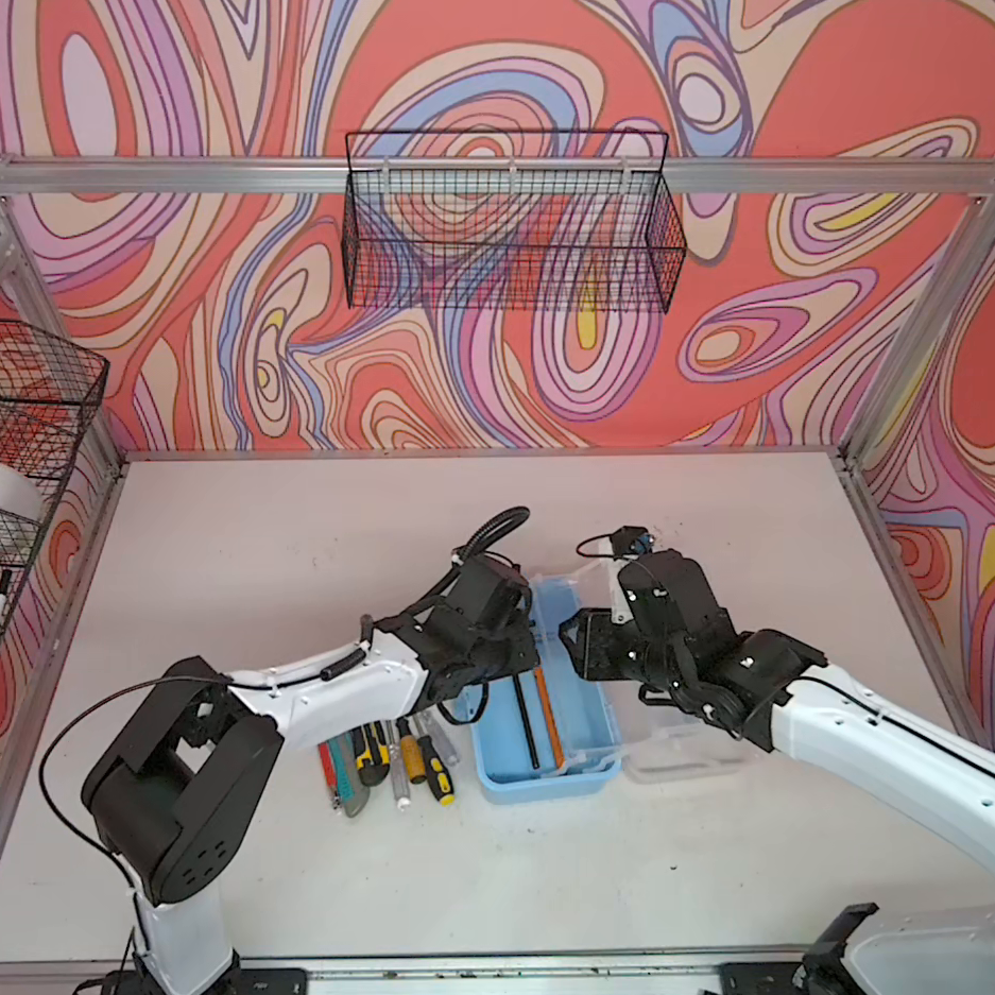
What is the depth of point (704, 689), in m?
0.602
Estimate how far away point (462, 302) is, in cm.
109.3
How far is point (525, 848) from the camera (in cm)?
85.2
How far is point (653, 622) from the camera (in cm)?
64.2
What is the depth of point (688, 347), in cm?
114.8
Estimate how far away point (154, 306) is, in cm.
107.5
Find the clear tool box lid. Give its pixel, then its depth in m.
(672, 741), 0.815 m
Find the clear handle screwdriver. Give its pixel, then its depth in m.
(439, 737), 0.918 m
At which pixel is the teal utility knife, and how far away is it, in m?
(352, 787), 0.878 m
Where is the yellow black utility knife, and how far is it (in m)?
(373, 766), 0.889 m
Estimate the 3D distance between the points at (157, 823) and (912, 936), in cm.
55.3
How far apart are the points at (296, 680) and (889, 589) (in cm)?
89.5
